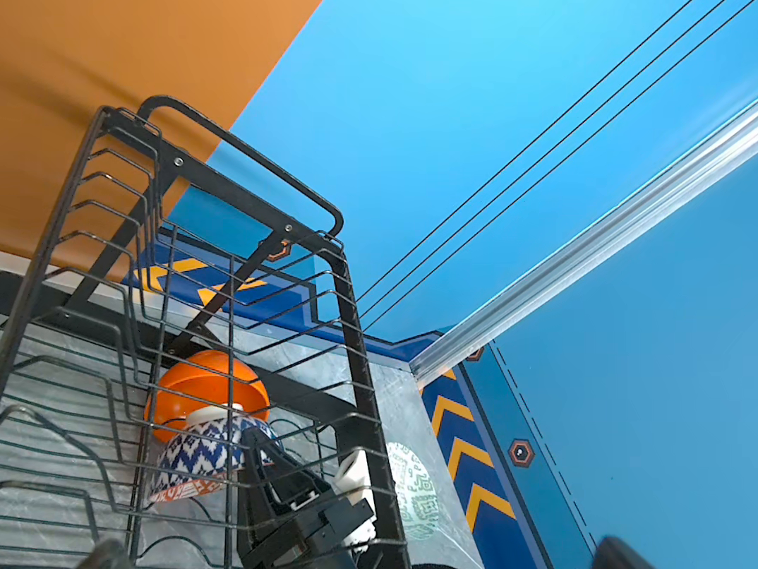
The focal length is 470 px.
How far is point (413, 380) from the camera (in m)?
0.908
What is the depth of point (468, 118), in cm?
54.4
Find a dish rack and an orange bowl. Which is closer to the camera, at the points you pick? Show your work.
Dish rack: at (25, 466), depth ≈ 37.3 cm
Orange bowl: at (205, 381), depth ≈ 42.6 cm
Compare the depths: 37.3 < 42.6
Closer to the camera: dish rack
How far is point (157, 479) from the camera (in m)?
0.379
